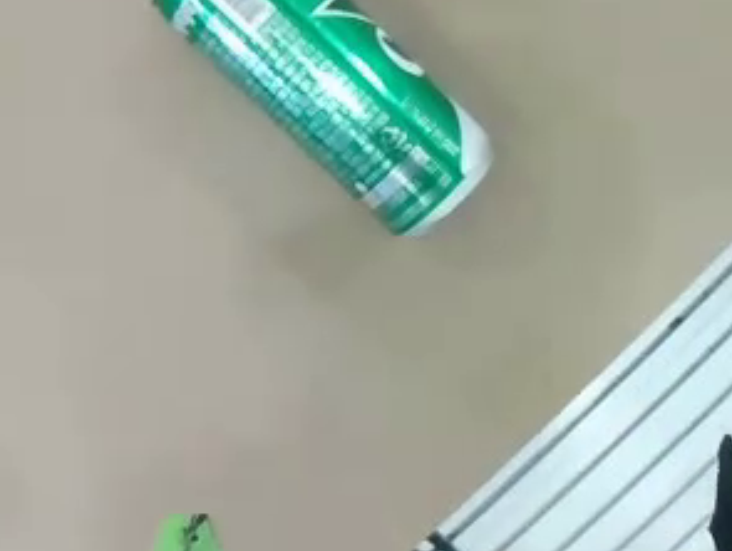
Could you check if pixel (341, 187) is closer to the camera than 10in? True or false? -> false
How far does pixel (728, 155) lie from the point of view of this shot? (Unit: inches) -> Approximately 14.5in.
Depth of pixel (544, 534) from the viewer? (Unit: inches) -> 22.2in from the camera.
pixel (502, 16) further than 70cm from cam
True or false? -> false
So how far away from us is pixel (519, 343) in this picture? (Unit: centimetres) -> 38.5cm.
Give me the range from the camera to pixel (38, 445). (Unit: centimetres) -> Maybe 39.0cm.
